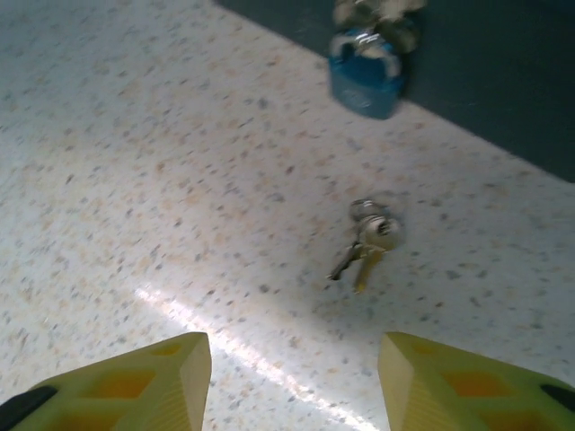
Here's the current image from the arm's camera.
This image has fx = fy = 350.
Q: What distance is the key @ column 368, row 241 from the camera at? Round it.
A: about 13 cm
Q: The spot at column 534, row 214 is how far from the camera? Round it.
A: about 12 cm
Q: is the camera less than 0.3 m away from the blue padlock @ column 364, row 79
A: yes
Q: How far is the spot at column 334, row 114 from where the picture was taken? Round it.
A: about 14 cm
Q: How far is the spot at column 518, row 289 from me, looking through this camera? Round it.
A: about 12 cm
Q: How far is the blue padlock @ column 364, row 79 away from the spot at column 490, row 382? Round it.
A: about 9 cm
